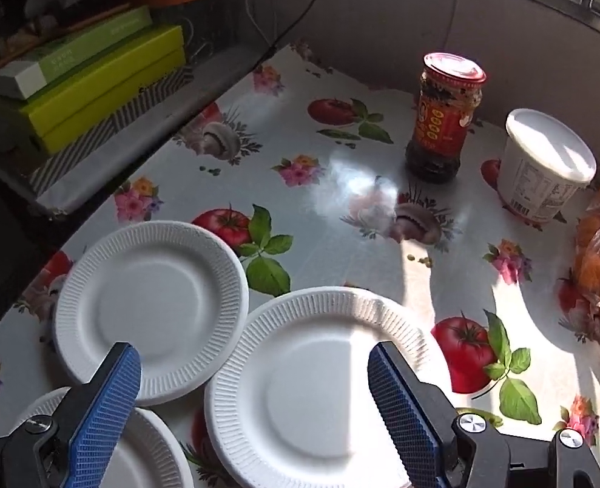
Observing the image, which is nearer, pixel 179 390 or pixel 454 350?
pixel 179 390

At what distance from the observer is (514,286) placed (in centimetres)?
31.9

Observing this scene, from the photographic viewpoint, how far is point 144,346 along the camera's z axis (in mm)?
276

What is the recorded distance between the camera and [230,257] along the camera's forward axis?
315mm

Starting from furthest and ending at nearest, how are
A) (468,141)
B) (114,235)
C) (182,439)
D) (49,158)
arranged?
(468,141), (49,158), (114,235), (182,439)

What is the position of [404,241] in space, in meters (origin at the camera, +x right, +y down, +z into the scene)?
(0.101, -0.003, 0.349)

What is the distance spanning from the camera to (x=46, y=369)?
26.0 cm

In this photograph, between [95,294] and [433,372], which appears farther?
[95,294]

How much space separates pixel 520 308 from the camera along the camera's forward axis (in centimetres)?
30.4

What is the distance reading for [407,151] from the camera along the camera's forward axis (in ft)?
1.344

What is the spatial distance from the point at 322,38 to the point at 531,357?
54.8cm

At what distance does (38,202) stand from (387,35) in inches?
22.03

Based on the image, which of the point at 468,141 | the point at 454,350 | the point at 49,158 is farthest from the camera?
the point at 468,141

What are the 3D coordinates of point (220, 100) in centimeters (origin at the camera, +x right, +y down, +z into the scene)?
(-9.6, -18.0, 43.5)

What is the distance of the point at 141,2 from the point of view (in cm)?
44.5

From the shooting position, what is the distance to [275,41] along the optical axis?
60.8 cm

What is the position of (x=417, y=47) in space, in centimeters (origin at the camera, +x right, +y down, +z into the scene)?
(18.9, -30.0, 50.1)

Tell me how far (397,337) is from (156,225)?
9.32 inches

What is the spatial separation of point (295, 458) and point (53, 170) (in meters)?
0.436

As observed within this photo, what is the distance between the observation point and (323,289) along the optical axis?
0.302 meters

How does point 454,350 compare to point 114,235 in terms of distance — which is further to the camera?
point 114,235

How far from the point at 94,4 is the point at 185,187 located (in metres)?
0.352
